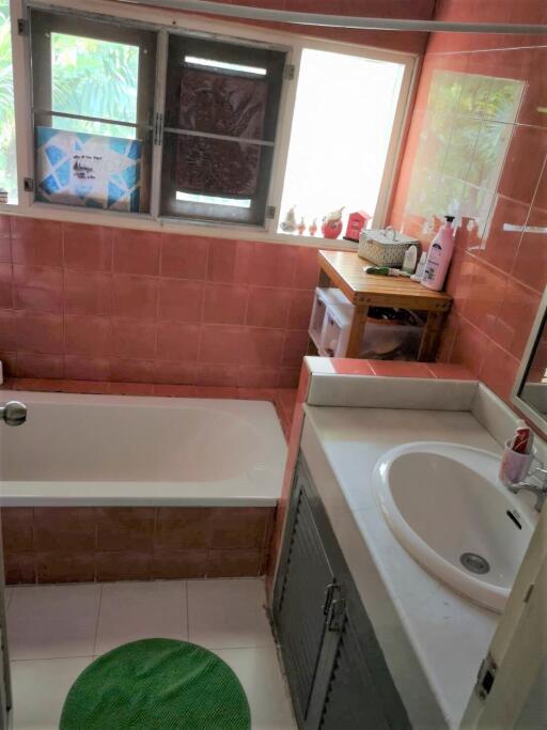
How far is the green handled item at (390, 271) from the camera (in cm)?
220.3
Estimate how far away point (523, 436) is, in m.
1.39
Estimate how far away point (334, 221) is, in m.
2.67
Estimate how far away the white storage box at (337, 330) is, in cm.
227.7
